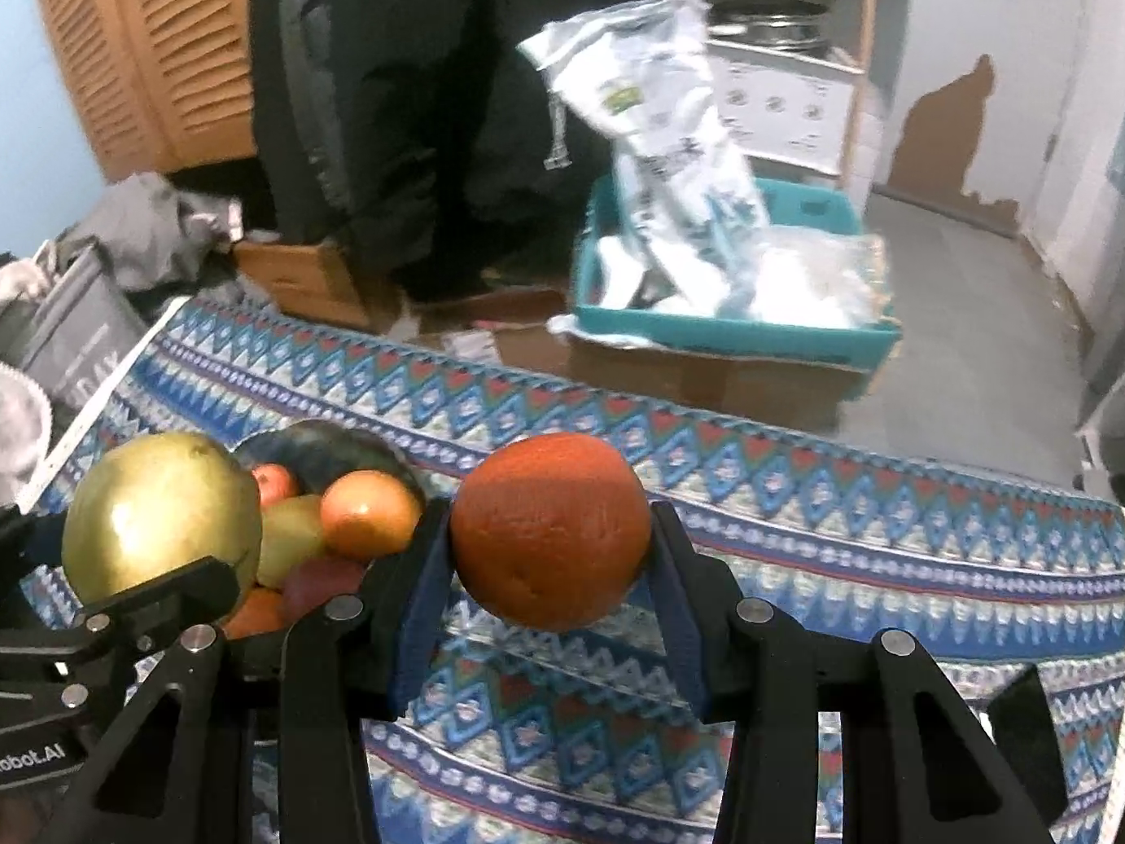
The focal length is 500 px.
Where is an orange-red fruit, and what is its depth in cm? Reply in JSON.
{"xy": [553, 517], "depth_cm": 9.7}
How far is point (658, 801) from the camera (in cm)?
21.2
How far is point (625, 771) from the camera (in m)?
0.224
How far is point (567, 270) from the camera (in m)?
0.835
